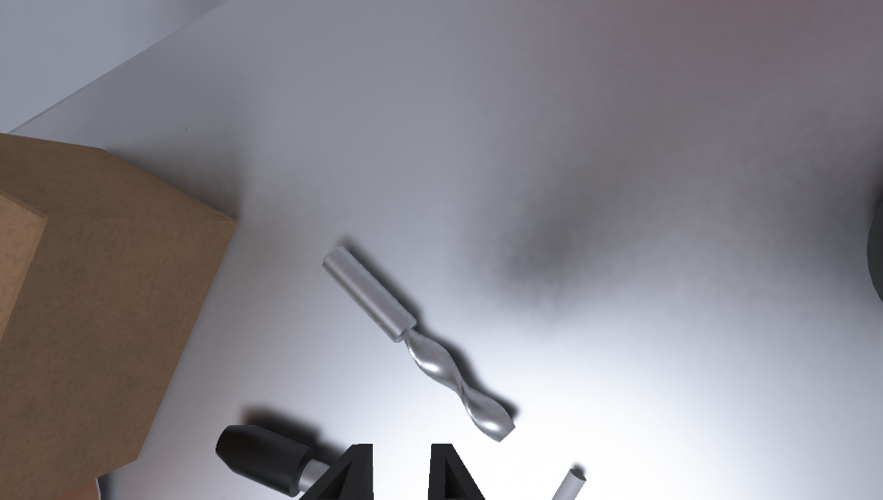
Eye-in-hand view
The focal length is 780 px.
To be level with the plug at <269, 458>, the gripper must still advance 6.4 centimetres.
From the fingertips, the nearer of the drill bit at <414, 341> and the box at <91, 307> is the drill bit.
Straight-line range from the fingertips to point <691, 341>: 9.1 centimetres.
To line the gripper up with point <528, 35>, it should move 3.1 centimetres right and 9.8 centimetres up.
Relative to the gripper's fingertips, point <874, 167> is positioned 11.4 centimetres right, 6.2 centimetres up and 4.4 centimetres forward.
With respect to the fingers, the plug at <269, 458> is located on the left.
From the viewpoint of this photo, point <528, 35> is 21.2 centimetres away.
